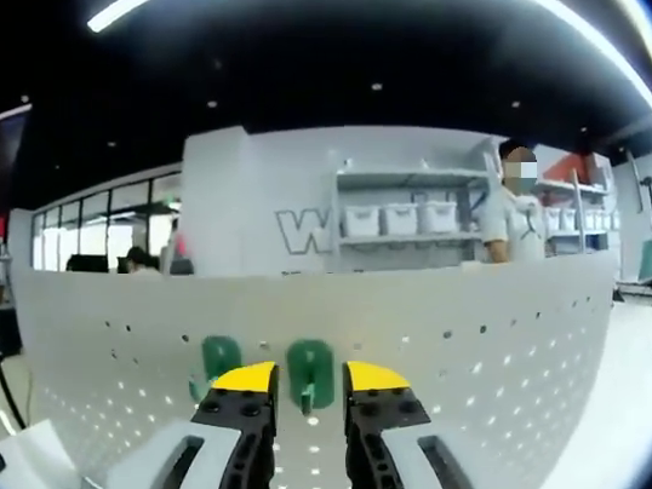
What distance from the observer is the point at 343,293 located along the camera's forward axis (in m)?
0.132

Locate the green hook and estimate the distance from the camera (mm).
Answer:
[310,370], 124 mm

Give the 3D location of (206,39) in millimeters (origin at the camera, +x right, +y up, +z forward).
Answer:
(-917, 1648, 1386)

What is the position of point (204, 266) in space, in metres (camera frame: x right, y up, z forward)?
(-1.259, -0.235, 2.449)

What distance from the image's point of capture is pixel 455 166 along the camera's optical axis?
8.409 feet

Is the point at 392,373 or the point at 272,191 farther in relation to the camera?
the point at 272,191

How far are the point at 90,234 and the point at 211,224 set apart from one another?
3117 millimetres

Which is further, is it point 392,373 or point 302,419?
point 302,419

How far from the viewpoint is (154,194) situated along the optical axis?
127.38 inches

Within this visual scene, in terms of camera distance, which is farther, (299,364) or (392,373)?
(299,364)

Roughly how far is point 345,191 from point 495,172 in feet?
4.901

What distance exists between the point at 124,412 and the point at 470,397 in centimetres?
27.0

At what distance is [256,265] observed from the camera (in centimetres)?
263.9

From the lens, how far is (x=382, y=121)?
2.729m

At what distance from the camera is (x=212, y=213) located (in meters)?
2.504

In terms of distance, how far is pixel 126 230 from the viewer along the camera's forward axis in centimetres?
320.7

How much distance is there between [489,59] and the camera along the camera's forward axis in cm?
154.8

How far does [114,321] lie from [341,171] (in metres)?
2.045
